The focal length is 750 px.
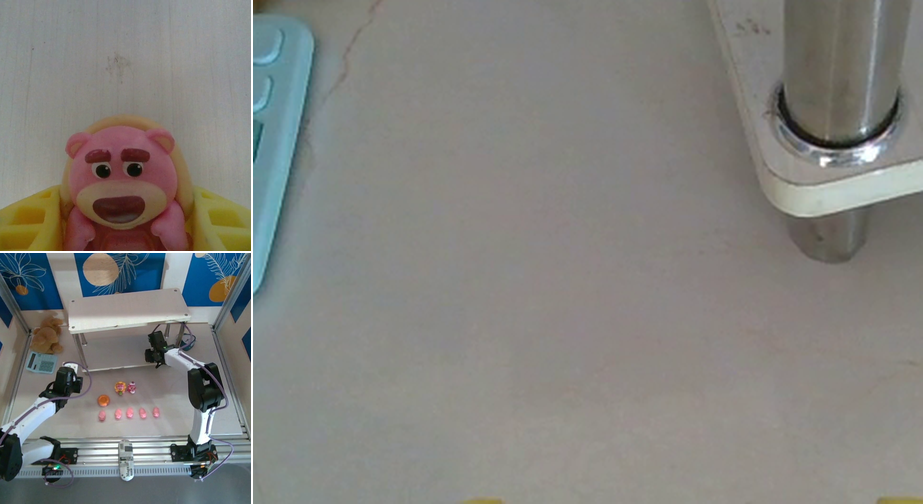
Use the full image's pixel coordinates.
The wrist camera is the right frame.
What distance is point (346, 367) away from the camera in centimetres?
24.7

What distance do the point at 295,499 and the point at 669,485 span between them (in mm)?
113

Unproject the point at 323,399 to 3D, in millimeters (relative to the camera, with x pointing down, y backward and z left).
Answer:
(47, -244, 82)

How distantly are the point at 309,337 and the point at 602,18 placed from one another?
0.500ft

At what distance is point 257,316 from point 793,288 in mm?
177

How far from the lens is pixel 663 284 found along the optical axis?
231mm

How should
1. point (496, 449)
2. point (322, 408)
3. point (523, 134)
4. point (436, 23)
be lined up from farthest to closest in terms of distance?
point (436, 23)
point (523, 134)
point (322, 408)
point (496, 449)

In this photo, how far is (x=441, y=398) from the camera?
0.235 metres

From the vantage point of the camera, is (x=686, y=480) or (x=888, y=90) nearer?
(x=888, y=90)

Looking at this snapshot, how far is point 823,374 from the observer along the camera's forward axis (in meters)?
0.208

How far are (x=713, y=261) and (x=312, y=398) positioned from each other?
0.133m

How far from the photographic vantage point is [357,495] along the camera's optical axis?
0.751 ft

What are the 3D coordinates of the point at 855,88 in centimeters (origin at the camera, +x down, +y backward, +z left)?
(-3.3, -14.5, -5.4)

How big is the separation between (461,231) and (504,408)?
0.064 m

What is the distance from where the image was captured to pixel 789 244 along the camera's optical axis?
0.742ft

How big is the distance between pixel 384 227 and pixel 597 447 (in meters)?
0.109

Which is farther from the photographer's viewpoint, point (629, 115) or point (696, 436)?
point (629, 115)

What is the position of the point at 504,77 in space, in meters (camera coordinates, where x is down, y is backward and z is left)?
(-0.064, -0.280, 0.030)

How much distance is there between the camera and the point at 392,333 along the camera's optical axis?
24.8cm

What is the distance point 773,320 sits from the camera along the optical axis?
218 millimetres

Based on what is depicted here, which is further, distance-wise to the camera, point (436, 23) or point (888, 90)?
point (436, 23)

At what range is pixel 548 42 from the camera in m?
0.282

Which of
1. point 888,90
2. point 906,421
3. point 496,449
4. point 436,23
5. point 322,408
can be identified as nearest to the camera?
point 888,90
